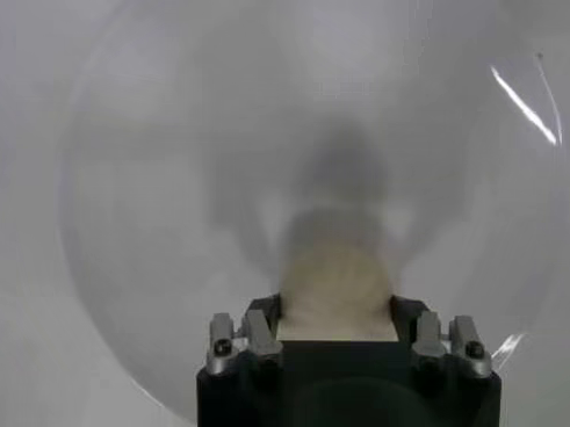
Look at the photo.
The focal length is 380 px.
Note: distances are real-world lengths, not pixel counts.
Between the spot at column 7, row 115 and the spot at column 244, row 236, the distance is 16.0 cm.
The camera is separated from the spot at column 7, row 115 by 24.4 cm.
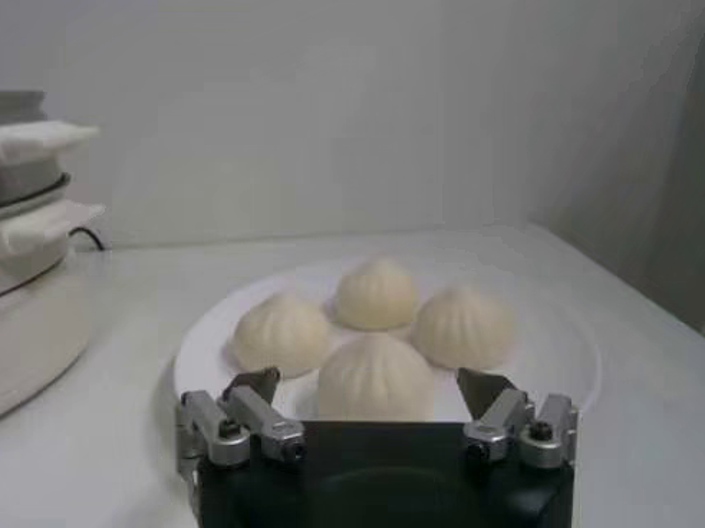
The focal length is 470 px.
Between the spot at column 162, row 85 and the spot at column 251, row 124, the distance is 12.4 cm.
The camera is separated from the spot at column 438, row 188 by 66.5 cm.
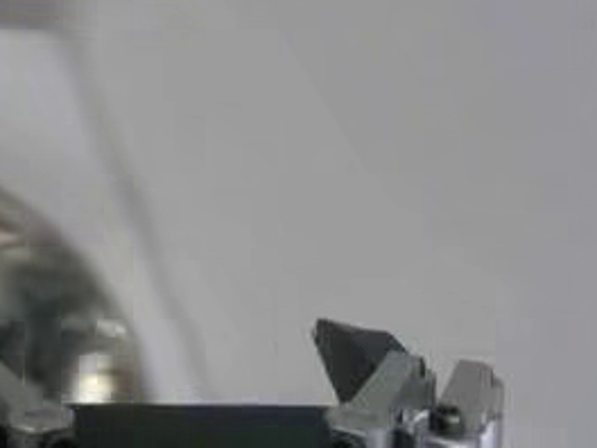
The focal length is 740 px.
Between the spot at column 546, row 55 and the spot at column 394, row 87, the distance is 10.3 cm.
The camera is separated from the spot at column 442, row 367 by 46.2 cm.
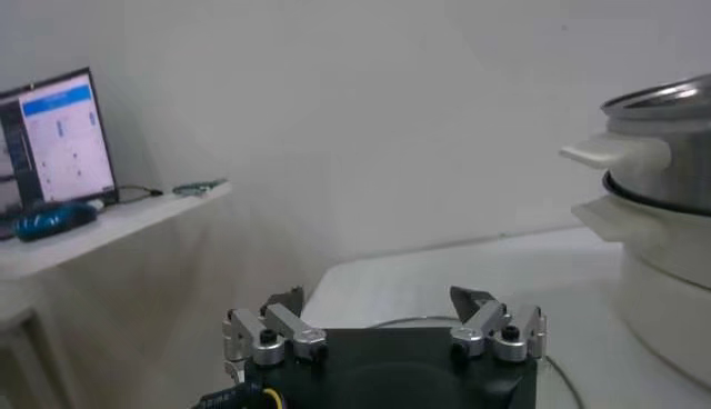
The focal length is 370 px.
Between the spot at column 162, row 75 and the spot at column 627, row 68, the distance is 81.0 cm.
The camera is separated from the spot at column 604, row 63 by 55.8 cm.
